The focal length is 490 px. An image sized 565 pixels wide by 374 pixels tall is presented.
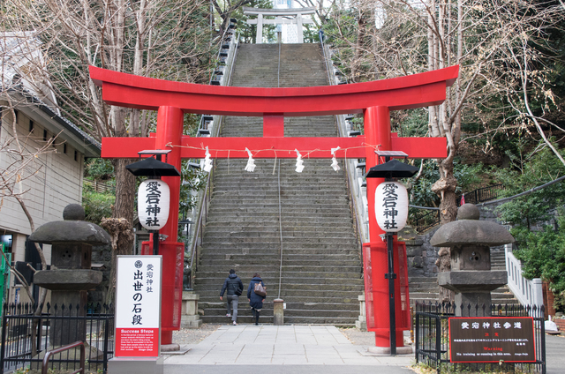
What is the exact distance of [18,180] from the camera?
820cm

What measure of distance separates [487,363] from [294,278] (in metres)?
7.76

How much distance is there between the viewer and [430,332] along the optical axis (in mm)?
7250

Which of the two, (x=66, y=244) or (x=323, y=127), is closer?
(x=66, y=244)

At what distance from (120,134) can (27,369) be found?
20.0ft

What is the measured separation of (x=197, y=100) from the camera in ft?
31.6

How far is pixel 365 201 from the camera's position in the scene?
14406mm

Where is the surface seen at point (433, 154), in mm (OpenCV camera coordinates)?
(2938, -625, 9453)

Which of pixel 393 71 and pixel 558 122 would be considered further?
pixel 558 122

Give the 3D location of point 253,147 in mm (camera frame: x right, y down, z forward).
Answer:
(-568, -778, 9641)

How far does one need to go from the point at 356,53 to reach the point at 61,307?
14338 mm

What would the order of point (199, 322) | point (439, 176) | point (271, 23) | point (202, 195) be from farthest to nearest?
point (271, 23), point (439, 176), point (202, 195), point (199, 322)

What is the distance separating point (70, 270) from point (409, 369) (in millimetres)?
5299

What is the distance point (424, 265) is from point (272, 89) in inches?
330

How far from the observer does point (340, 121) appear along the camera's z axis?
20625 mm

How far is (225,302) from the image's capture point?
13.5 m

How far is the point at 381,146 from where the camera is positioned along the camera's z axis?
9336 mm

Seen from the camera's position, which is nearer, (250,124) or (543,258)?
(543,258)

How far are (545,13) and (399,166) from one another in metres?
6.02

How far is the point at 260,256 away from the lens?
15.0 metres

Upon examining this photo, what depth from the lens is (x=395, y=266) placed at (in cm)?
898

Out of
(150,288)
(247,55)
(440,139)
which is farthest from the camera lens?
(247,55)

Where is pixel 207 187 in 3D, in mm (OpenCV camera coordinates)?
(-2628, 16, 17156)
